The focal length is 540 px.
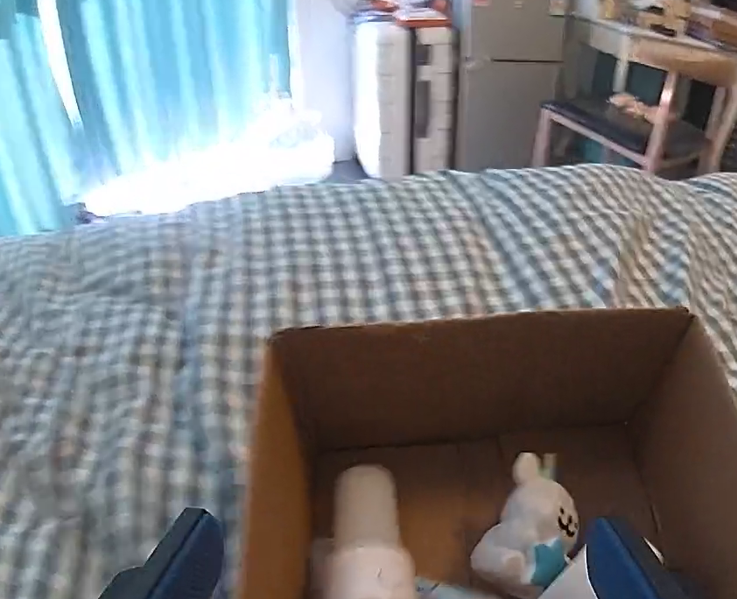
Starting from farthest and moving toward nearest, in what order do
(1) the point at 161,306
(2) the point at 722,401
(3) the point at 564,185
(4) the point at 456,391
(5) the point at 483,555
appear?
(3) the point at 564,185 > (1) the point at 161,306 > (4) the point at 456,391 > (5) the point at 483,555 > (2) the point at 722,401

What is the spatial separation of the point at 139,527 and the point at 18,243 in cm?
44.6

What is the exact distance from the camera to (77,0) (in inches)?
64.68

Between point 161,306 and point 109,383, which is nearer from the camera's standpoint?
point 109,383

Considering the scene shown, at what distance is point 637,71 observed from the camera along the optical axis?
1742 millimetres

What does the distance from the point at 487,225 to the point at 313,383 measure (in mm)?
289

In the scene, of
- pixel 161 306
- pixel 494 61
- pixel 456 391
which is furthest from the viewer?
pixel 494 61

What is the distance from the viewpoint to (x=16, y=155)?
52.63 inches

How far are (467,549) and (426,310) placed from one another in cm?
19.1

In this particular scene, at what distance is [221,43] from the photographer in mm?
1987

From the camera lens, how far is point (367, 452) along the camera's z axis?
0.32m

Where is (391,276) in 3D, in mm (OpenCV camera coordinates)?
(19, -19, 439)

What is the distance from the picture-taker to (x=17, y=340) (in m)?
0.41

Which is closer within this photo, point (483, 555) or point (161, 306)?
point (483, 555)

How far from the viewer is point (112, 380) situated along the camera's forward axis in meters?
0.37

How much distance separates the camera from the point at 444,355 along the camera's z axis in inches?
10.31

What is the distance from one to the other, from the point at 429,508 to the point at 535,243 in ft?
0.88

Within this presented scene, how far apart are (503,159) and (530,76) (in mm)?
351

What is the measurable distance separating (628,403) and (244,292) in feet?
0.96

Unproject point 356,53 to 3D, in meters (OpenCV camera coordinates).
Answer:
(-0.057, -0.956, 1.938)

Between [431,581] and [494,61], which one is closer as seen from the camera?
[431,581]

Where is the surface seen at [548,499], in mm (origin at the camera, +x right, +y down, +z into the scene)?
(87, 96, 239)

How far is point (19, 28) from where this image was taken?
54.19 inches
